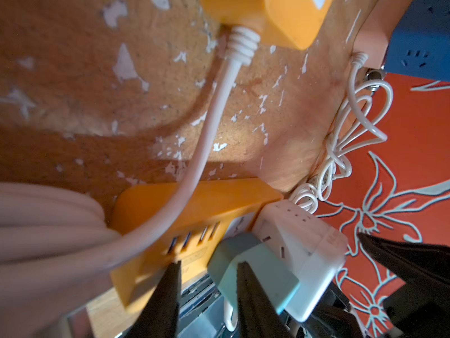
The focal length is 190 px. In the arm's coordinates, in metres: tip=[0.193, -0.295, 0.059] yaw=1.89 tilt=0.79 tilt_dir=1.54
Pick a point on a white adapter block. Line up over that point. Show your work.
White adapter block: at (300, 238)
Where the gripper would land: (190, 252)
Error right in the image ≈ 0.066 m
Error up in the image ≈ -0.021 m, ignoring height (the point only appears above the landing spot because of the viewpoint)
Image right, in the arm's axes = (cos(yaw), sin(yaw)) = (cos(1.89), sin(1.89)) = (-0.314, 0.949)
Image up, in the arm's axes = (-sin(yaw), cos(yaw)) = (-0.949, -0.314)
Move = error right * image right + error up * image up = 0.066 * (-0.314, 0.949) + (-0.021) * (-0.949, -0.314) = (-0.001, 0.069) m
Target = tip + move = (0.193, -0.295) + (-0.001, 0.069) = (0.192, -0.226) m
Length of the move = sqrt((-0.001)^2 + 0.069^2) = 0.069 m
Already lined up (within 0.02 m)? 0.069 >= 0.02, so no
